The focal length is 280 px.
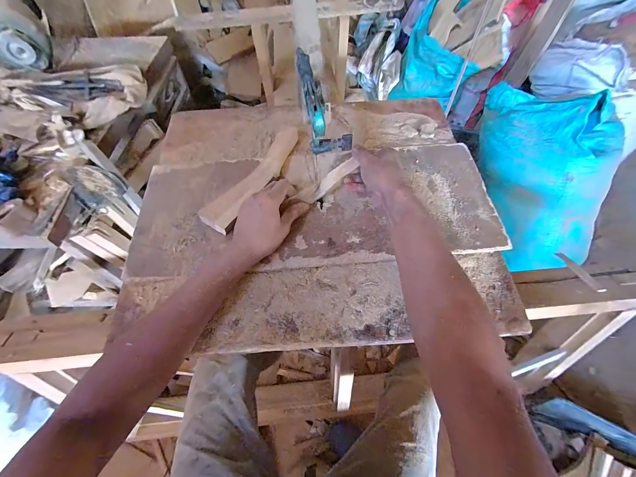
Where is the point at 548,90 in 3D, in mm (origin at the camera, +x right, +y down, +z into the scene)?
(914, -586, 1101)

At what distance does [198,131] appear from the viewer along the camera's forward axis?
57.9cm

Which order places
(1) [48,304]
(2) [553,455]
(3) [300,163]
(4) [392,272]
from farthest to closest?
(1) [48,304] > (2) [553,455] > (3) [300,163] > (4) [392,272]

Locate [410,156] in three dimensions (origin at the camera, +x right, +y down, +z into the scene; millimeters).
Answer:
(180, -160, 540)

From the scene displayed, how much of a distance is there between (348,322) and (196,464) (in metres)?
0.382

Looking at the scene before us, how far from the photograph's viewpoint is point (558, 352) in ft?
2.839

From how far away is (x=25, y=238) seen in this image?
0.604m

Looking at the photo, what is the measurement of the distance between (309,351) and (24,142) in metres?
1.069

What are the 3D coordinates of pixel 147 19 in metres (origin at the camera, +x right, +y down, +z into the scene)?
(-0.824, -1.059, 1.340)

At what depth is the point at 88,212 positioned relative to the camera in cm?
71.0

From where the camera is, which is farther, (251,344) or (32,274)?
(32,274)

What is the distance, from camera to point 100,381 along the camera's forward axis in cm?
29.2

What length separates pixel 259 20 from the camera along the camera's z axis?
83.3 centimetres

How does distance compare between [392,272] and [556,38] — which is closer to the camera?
[392,272]

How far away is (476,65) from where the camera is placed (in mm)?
1202

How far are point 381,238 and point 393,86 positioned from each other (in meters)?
1.361

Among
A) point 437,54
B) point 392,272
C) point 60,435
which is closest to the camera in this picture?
point 60,435

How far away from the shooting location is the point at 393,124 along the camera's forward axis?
0.593 metres

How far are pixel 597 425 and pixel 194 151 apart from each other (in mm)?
1368

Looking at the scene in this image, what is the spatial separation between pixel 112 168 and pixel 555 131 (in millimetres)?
1382

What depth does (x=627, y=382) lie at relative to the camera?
1107mm

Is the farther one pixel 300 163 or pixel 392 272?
pixel 300 163

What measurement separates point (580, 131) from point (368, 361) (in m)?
1.074
